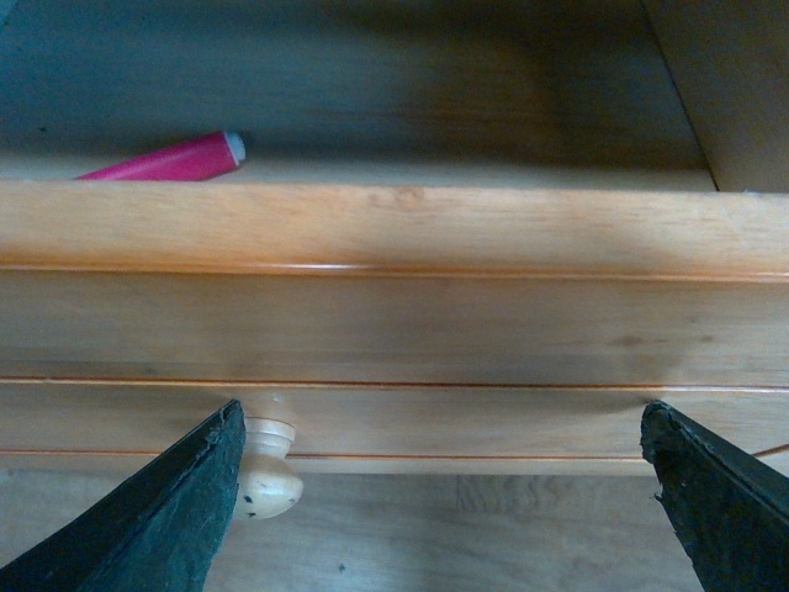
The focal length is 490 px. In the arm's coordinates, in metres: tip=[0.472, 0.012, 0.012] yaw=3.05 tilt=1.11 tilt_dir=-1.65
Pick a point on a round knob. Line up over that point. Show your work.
Round knob: pixel (265, 470)
Spot straight below the gripper: (433, 412)
Gap right in the picture ≈ -0.034 m
Gap up in the picture ≈ -0.010 m
Picture right, in the arm's axes = (cos(yaw), sin(yaw)) = (cos(3.05), sin(3.05)) = (-0.996, 0.091)
Picture up, in the arm's axes = (-sin(yaw), cos(yaw)) = (-0.091, -0.996)
Move = gap right × picture right + gap up × picture up = -0.034 × (-0.996, 0.091) + (-0.010) × (-0.091, -0.996) = (0.035, 0.007) m
Goal = tip + move = (0.472, 0.012) + (0.035, 0.007) = (0.507, 0.019) m
Length of the move = √(0.035² + 0.007²) = 0.036 m
Lined up before moving (within 0.02 m)? 0.036 ≥ 0.02, so no
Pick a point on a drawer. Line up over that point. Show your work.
Drawer: pixel (396, 308)
Spot straight below the gripper: (433, 412)
Gap right in the picture ≈ -0.007 m
Gap up in the picture ≈ -0.001 m
Picture right, in the arm's axes = (cos(yaw), sin(yaw)) = (cos(3.05), sin(3.05)) = (-0.996, 0.091)
Picture up, in the arm's axes = (-sin(yaw), cos(yaw)) = (-0.091, -0.996)
Move = gap right × picture right + gap up × picture up = -0.007 × (-0.996, 0.091) + (-0.001) × (-0.091, -0.996) = (0.007, 0.000) m
Goal = tip + move = (0.472, 0.012) + (0.007, 0.000) = (0.479, 0.012) m
Length of the move = √(0.007² + 0.000²) = 0.007 m
Lined up before moving (within 0.02 m)? 0.007 < 0.02, so yes
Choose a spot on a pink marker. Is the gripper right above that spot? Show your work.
Pink marker: pixel (168, 159)
Spot straight below the gripper: (433, 412)
Gap right in the picture ≈ -0.099 m
Gap up in the picture ≈ 0.118 m
Picture right, in the arm's axes = (cos(yaw), sin(yaw)) = (cos(3.05), sin(3.05)) = (-0.996, 0.091)
Picture up, in the arm's axes = (-sin(yaw), cos(yaw)) = (-0.091, -0.996)
Move = gap right × picture right + gap up × picture up = -0.099 × (-0.996, 0.091) + 0.118 × (-0.091, -0.996) = (0.088, -0.127) m
Goal = tip + move = (0.472, 0.012) + (0.088, -0.127) = (0.560, -0.115) m
Length of the move = √(0.088² + (-0.127)²) = 0.155 m
Lined up (within 0.02 m)? 0.155 ≥ 0.02, so no
